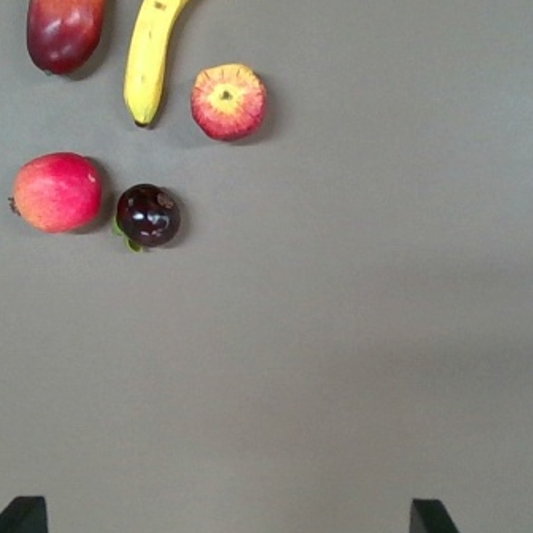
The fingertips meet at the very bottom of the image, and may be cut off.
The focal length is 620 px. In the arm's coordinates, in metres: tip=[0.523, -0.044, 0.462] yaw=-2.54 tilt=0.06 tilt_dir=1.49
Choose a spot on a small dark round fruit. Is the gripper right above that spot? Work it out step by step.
Small dark round fruit: pixel (146, 208)
Spot straight below the gripper: (273, 298)
Gap right in the image ≈ -0.115 m
Gap up in the image ≈ 0.094 m
Image right, in the arm's axes = (cos(yaw), sin(yaw)) = (cos(-2.54), sin(-2.54)) = (-0.824, -0.566)
Image up, in the arm's axes = (-sin(yaw), cos(yaw)) = (0.566, -0.824)
Move = gap right * image right + gap up * image up = -0.115 * (-0.824, -0.566) + 0.094 * (0.566, -0.824) = (0.148, -0.012) m
Target = tip + move = (0.523, -0.044) + (0.148, -0.012) = (0.671, -0.056) m
Distance to move = sqrt(0.148^2 + (-0.012)^2) = 0.148 m
Lined up (within 0.02 m)? 0.148 >= 0.02, so no
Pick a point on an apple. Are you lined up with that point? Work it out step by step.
Apple: pixel (227, 92)
Spot straight below the gripper: (273, 298)
Gap right in the image ≈ -0.035 m
Gap up in the image ≈ 0.193 m
Image right, in the arm's axes = (cos(yaw), sin(yaw)) = (cos(-2.54), sin(-2.54)) = (-0.824, -0.566)
Image up, in the arm's axes = (-sin(yaw), cos(yaw)) = (0.566, -0.824)
Move = gap right * image right + gap up * image up = -0.035 * (-0.824, -0.566) + 0.193 * (0.566, -0.824) = (0.138, -0.139) m
Target = tip + move = (0.523, -0.044) + (0.138, -0.139) = (0.661, -0.183) m
Distance to move = sqrt(0.138^2 + (-0.139)^2) = 0.196 m
Lined up (within 0.02 m)? 0.196 >= 0.02, so no
